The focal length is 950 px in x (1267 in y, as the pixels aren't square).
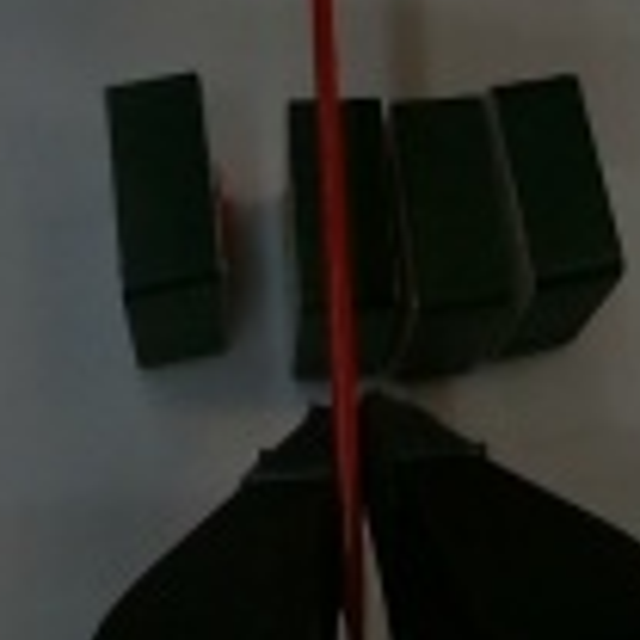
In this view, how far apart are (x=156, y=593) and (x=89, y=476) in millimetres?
119

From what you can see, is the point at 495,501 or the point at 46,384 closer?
the point at 495,501

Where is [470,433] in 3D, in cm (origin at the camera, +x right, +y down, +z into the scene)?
(3.3, 1.8, 20.7)

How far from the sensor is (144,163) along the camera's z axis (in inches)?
7.21

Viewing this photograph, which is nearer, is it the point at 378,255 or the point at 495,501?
the point at 495,501

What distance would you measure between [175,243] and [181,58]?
60 millimetres

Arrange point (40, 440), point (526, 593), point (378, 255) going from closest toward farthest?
point (526, 593)
point (378, 255)
point (40, 440)

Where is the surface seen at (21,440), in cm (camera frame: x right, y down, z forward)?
(-6.3, 1.9, 20.1)

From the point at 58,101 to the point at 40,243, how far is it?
0.089ft

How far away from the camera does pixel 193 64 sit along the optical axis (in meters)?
0.226

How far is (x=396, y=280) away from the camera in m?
0.177

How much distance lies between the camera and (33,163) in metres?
0.218

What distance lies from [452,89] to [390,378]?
0.059 meters

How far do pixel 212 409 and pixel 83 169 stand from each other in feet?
0.172

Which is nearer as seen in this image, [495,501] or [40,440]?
[495,501]

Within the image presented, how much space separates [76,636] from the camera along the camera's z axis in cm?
19.2

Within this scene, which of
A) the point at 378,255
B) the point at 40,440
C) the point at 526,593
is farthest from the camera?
the point at 40,440

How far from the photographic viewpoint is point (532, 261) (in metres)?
0.174

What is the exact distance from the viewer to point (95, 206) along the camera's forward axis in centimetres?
21.6

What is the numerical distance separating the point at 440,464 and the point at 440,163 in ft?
0.268

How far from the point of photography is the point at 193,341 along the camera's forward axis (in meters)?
0.197

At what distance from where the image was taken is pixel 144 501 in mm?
199

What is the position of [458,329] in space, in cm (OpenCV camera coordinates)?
(2.7, 0.1, 18.4)
